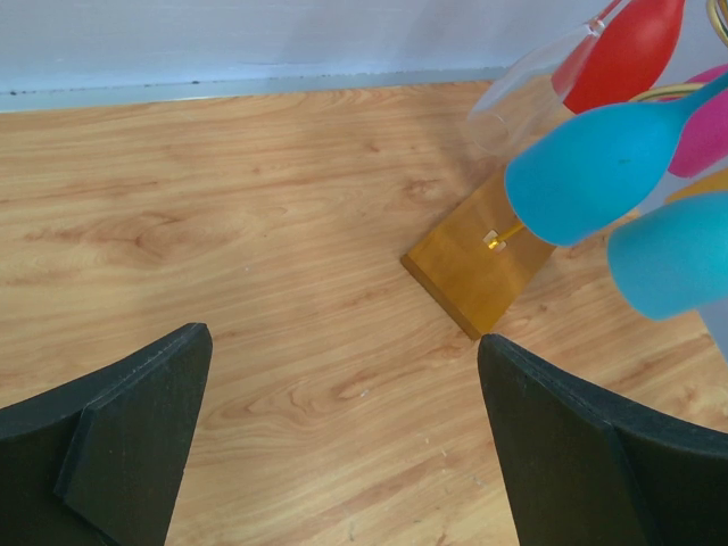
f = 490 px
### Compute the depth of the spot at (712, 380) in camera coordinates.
65.8 centimeters

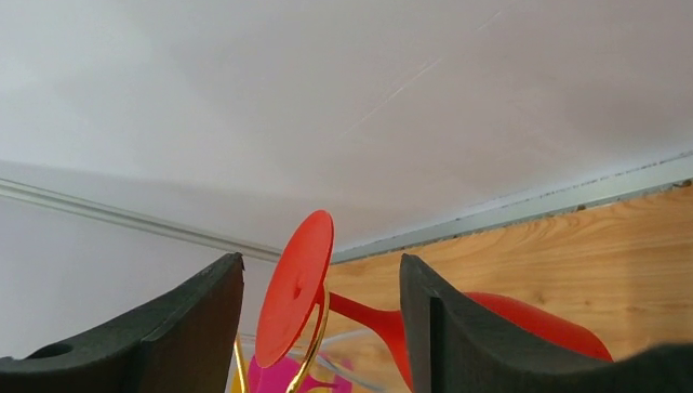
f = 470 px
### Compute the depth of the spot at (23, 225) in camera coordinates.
92.6 centimeters

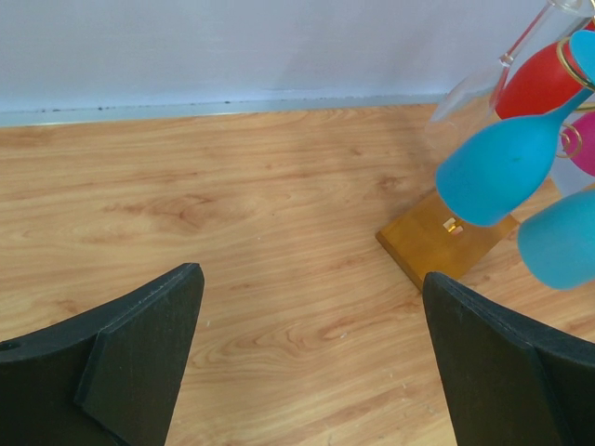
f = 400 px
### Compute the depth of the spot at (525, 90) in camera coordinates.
46.6 centimeters

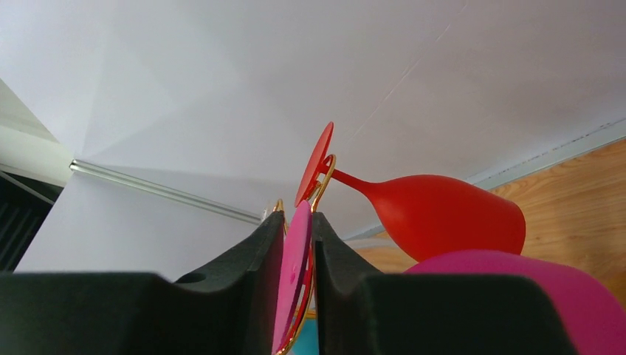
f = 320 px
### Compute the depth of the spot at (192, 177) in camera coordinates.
91.5 centimeters

